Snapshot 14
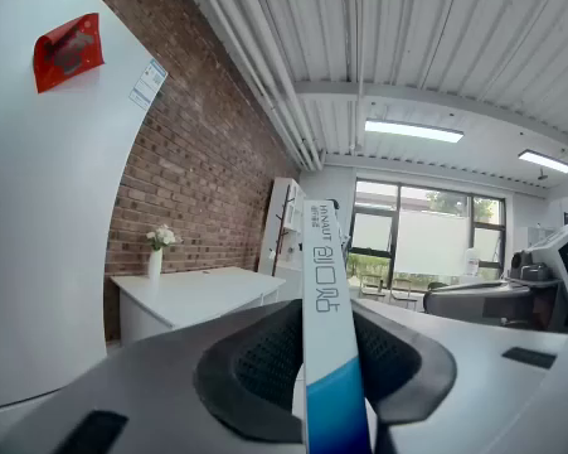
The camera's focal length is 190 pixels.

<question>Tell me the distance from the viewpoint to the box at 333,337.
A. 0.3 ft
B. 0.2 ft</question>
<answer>A</answer>
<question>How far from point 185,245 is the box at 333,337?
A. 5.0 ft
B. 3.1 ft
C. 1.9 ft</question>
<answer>A</answer>
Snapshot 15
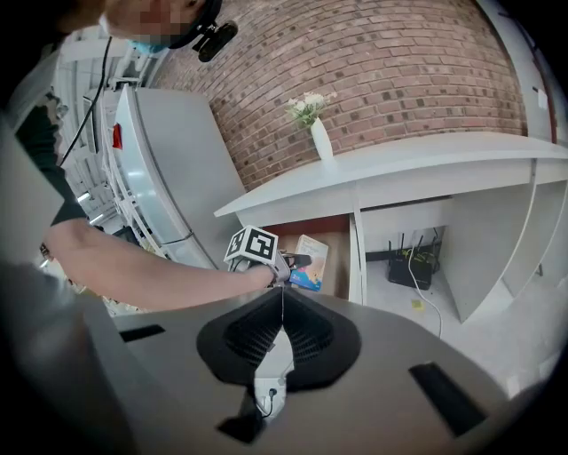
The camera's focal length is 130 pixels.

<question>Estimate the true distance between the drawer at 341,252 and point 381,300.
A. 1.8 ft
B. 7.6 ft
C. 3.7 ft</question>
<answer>A</answer>
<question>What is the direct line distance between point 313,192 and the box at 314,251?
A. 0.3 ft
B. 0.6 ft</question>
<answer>B</answer>
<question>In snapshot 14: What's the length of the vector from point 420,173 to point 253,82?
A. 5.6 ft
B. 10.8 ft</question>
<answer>B</answer>
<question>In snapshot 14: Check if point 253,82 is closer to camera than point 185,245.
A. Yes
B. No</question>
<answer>B</answer>
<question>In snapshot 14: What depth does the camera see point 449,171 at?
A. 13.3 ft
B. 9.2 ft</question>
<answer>B</answer>
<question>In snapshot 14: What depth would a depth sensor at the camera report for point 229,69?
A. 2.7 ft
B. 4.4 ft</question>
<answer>B</answer>
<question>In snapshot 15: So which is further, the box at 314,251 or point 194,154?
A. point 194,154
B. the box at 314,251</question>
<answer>A</answer>
